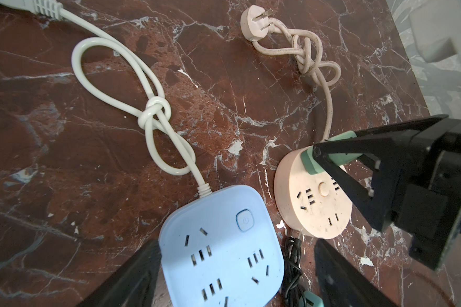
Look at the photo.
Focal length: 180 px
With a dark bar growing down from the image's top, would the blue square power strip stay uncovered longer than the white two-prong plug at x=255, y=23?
yes
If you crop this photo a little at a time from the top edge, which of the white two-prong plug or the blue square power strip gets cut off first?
the white two-prong plug
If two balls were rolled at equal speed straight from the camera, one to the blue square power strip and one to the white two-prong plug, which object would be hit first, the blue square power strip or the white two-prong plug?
the blue square power strip
